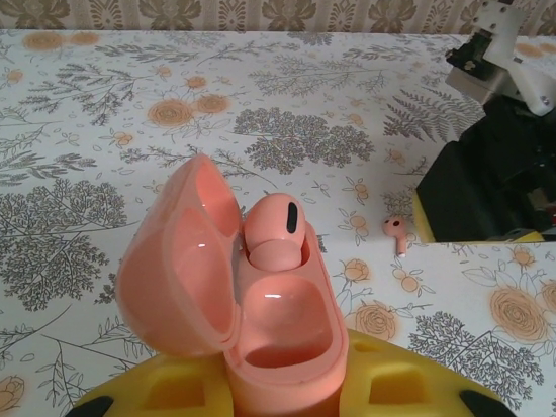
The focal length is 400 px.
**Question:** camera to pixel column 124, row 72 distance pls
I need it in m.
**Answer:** 0.399

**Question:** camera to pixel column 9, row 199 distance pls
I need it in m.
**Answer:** 0.285

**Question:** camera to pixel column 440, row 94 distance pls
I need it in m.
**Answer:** 0.444

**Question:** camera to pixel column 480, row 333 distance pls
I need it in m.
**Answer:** 0.263

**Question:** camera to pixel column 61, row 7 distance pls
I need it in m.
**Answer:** 0.423

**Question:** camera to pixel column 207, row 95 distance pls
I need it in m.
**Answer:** 0.391

